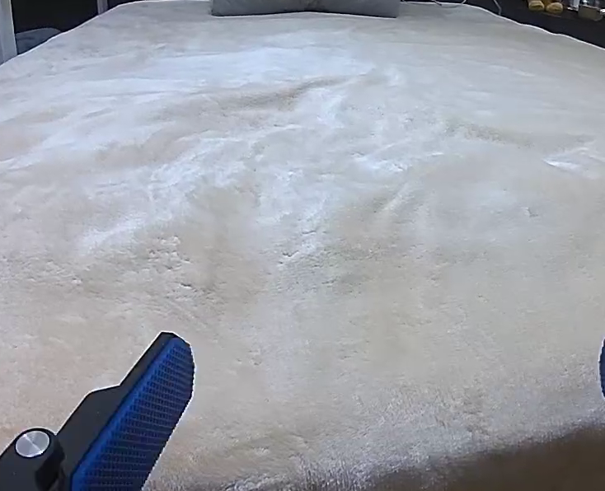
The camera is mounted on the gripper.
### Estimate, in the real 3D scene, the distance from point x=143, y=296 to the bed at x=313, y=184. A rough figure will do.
~15 centimeters

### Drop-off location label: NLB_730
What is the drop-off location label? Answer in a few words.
NLB_730

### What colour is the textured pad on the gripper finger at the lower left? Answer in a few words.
Blue

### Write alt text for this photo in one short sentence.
A gripper's view across a wide bed covered with a soft, fuzzy cream blanket.

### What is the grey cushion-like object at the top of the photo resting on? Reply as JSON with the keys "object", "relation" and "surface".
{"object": "grey cushion-like object", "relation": "on", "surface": "bed"}

